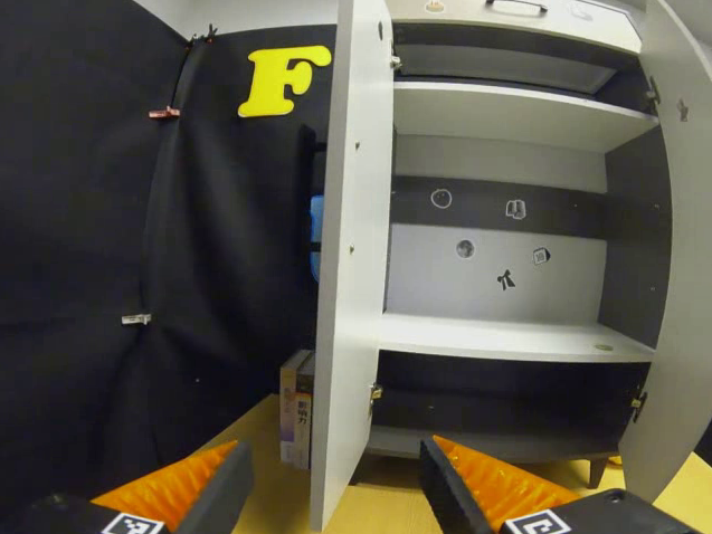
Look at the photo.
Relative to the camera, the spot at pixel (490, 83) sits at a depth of 72 centimetres.
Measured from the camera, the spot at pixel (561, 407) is 64 centimetres away.
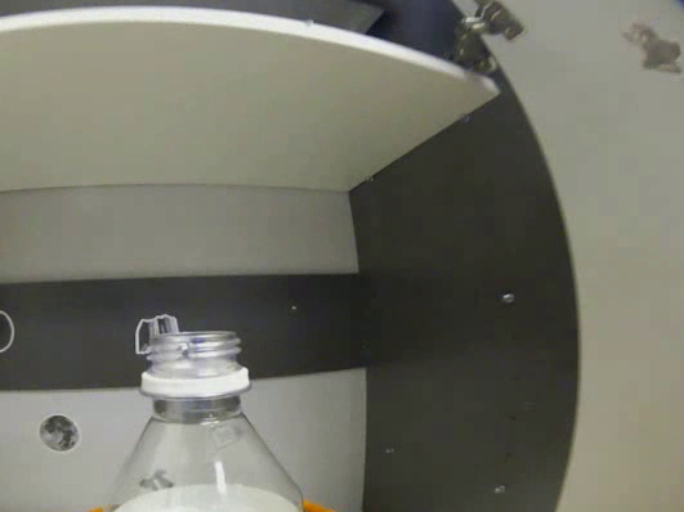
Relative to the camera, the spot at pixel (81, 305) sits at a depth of 32 centimetres.
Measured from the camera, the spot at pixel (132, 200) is 38 centimetres away.
